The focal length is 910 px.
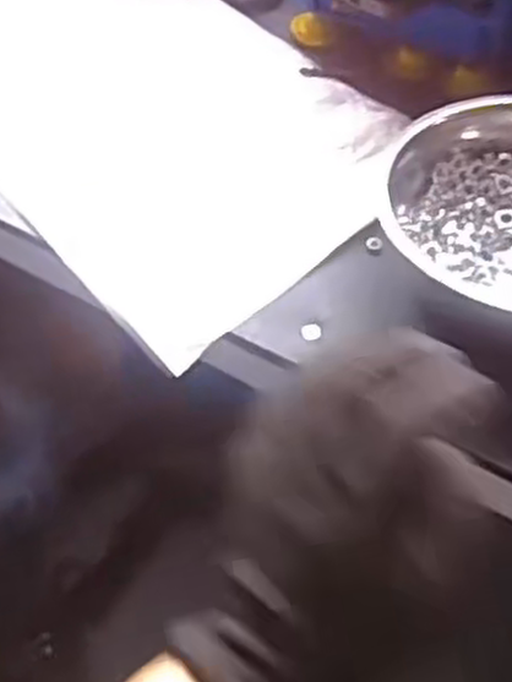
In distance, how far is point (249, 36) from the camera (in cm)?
76.8

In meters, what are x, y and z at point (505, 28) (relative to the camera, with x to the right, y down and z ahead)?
(0.186, -0.233, 0.645)

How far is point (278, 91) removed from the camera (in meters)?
0.72

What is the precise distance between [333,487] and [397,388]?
0.134ft

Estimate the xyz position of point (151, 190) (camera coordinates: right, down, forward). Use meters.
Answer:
(-0.077, -0.112, 0.662)

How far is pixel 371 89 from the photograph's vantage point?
71.4cm

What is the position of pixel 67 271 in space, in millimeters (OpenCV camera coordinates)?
(-123, -47, 598)

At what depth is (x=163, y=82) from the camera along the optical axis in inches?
29.59

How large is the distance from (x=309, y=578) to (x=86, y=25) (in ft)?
2.06

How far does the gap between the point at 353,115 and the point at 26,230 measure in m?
0.26

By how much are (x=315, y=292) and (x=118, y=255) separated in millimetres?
137

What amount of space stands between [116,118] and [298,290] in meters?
0.26

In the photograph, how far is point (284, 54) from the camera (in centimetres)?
74.8

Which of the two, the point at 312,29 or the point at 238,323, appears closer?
the point at 238,323

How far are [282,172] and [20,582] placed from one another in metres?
0.62

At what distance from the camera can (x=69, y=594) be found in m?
1.09

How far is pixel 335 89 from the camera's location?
0.70 meters

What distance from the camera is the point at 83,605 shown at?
3.583 ft

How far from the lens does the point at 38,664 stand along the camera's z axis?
1.05m
